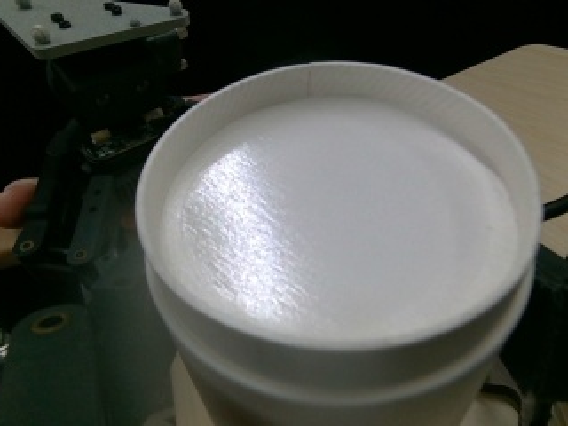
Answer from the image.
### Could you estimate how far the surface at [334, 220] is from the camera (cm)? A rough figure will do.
About 7 centimeters.

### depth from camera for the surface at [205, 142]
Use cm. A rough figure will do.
About 9 centimeters.

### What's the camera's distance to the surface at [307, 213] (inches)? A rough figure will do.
About 3 inches.

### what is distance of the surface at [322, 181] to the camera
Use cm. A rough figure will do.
About 8 centimeters.

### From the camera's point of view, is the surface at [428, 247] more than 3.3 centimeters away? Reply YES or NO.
YES.

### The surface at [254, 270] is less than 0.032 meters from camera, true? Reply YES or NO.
NO.

